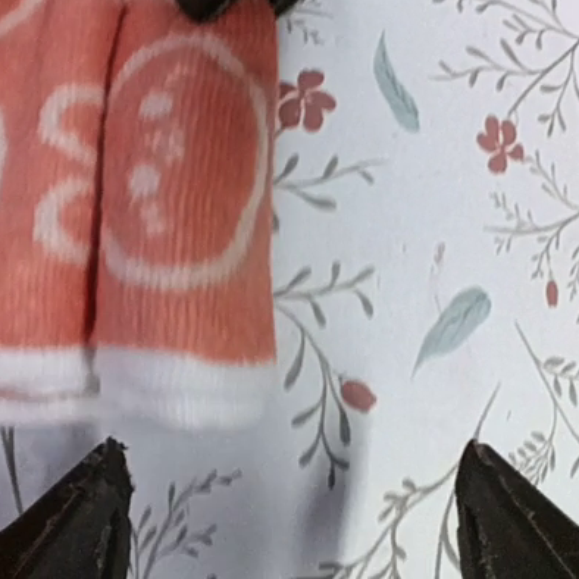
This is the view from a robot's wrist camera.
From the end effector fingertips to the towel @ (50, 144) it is 8 cm.
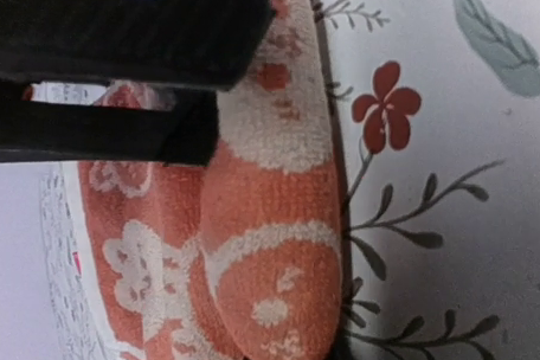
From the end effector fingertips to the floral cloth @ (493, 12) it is 9 cm.
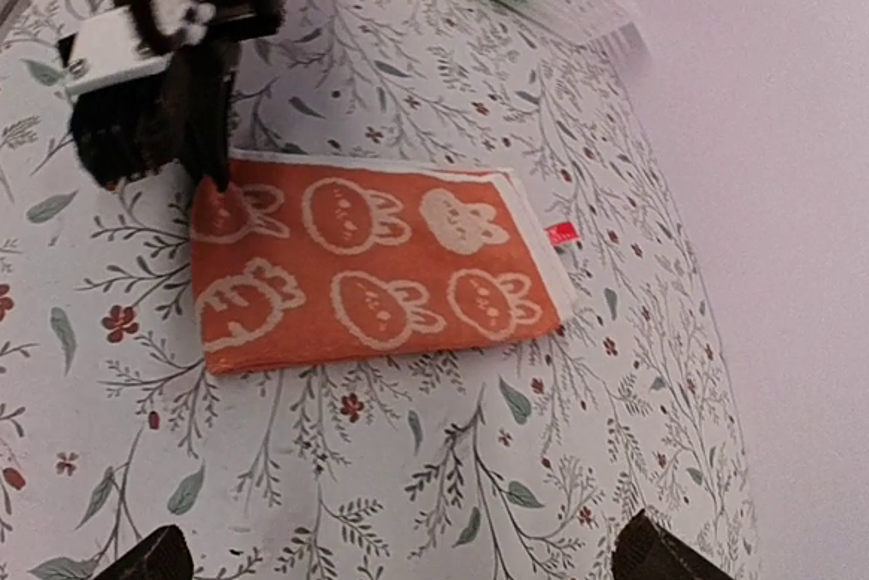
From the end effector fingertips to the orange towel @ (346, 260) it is 20 cm.
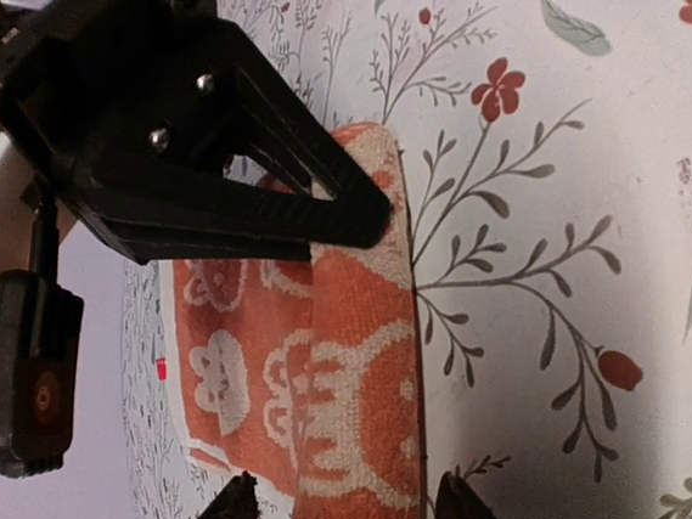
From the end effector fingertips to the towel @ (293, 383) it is 6 cm.
